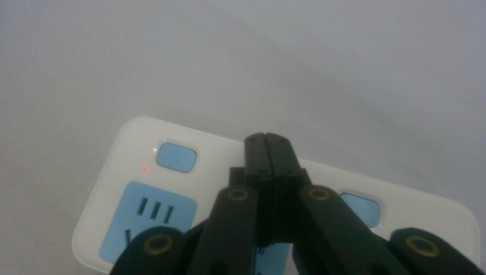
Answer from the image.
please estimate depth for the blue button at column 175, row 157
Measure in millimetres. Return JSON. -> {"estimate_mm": 117}
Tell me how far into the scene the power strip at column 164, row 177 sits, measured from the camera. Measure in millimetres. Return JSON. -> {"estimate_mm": 114}
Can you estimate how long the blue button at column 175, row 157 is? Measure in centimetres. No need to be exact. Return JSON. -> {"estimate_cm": 2}
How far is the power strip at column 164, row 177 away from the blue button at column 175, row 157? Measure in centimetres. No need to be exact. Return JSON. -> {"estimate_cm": 1}
